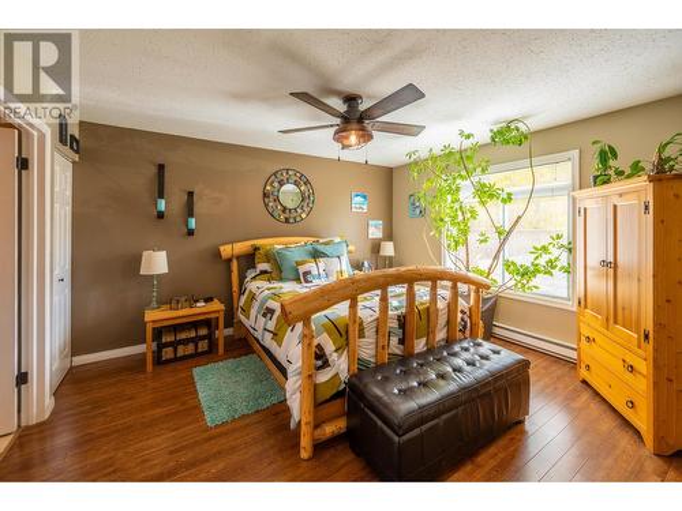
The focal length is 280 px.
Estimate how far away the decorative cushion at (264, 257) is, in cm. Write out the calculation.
Edge pixels: (264, 245), (264, 271)
True size ≈ 32.0 cm
Apparent size = 271 − 245 = 26 px
Depth = focal length × true size / apparent size = 280 × 32.0 / 26 = 344.6 cm
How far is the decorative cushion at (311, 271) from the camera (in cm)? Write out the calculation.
Edge pixels: (297, 271), (326, 271)
True size ≈ 31.8 cm
Apparent size = 326 − 297 = 29 px
Depth = focal length × true size / apparent size = 280 × 31.8 / 29 = 307.0 cm
